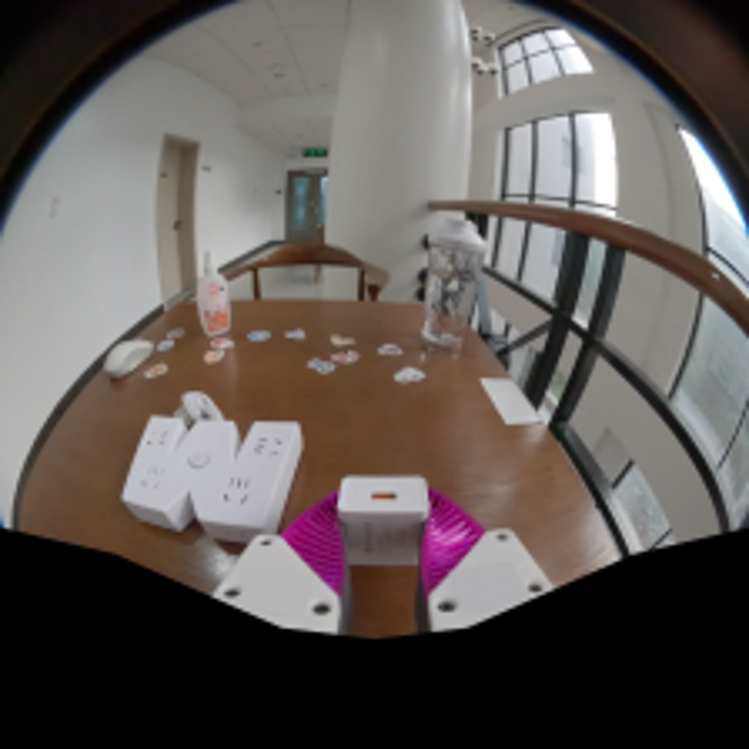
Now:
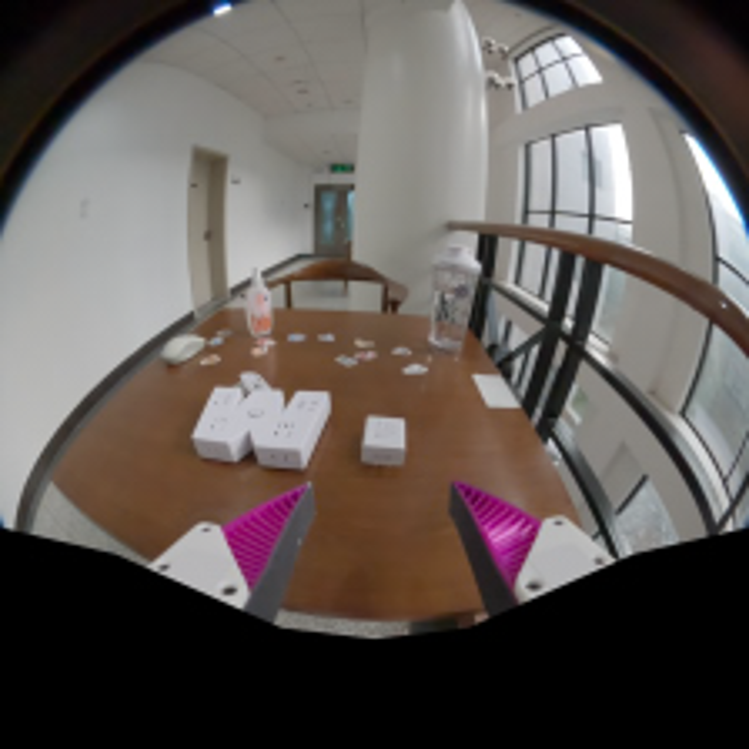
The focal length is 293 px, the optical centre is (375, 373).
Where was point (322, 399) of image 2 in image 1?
[290, 436]
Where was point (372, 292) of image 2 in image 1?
[348, 277]
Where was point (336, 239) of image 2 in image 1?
[308, 224]
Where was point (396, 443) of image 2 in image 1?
[401, 502]
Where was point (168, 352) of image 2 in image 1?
[111, 363]
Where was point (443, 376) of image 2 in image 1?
[443, 382]
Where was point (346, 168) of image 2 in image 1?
[319, 153]
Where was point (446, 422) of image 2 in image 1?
[459, 453]
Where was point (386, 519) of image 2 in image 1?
[395, 612]
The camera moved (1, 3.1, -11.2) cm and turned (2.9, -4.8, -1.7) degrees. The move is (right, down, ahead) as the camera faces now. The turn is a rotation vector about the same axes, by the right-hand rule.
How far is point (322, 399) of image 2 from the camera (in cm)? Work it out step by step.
In image 1: (290, 436)
Lens distortion: small
With the camera's turn undone = (290, 436) rotated by (-2.9, 4.8, 1.7) degrees = (313, 448)
Shift in y = 448 - 399 = 49 px
Pixels from centre = 448 - 373 = 75 px
Depth = (focal length * move down - pixels from centre * move ahead) / shift = (293 * 3.1 - 75 * (-11.2)) / 49 = (908.3 - (-840)) / 49 = 1748.3 / 49 = 35.7 cm
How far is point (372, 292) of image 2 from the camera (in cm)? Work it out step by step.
In image 1: (348, 277)
Lens distortion: small
With the camera's turn undone = (348, 277) rotated by (-2.9, 4.8, 1.7) degrees = (375, 293)
Shift in x = 375 - 372 = 3 px, too small to triangulate
Depth by eye ~ 177.7 cm
